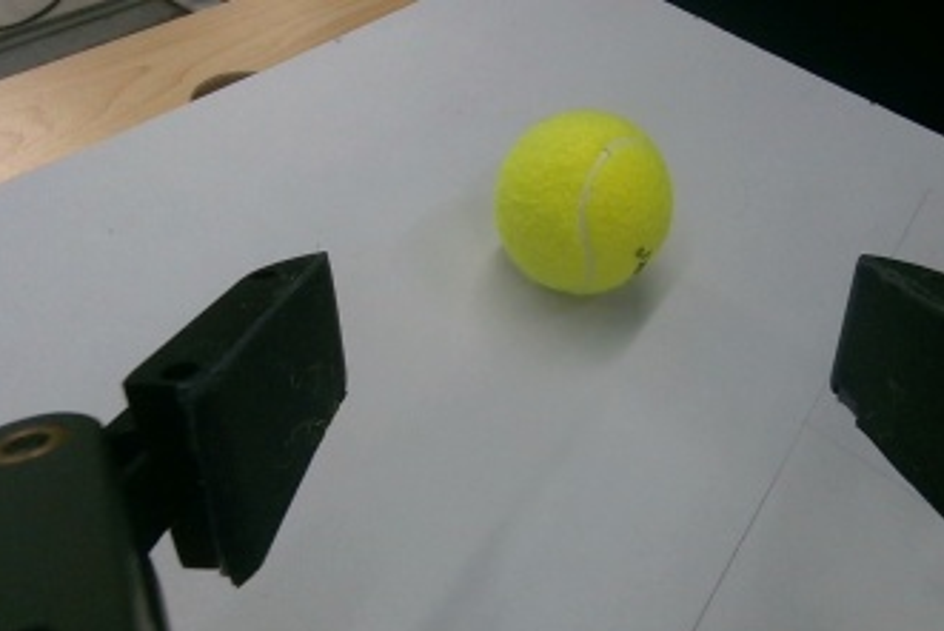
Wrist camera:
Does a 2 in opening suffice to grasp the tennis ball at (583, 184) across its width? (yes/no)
No
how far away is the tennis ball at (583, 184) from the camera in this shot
Estimated at 8.0 in.
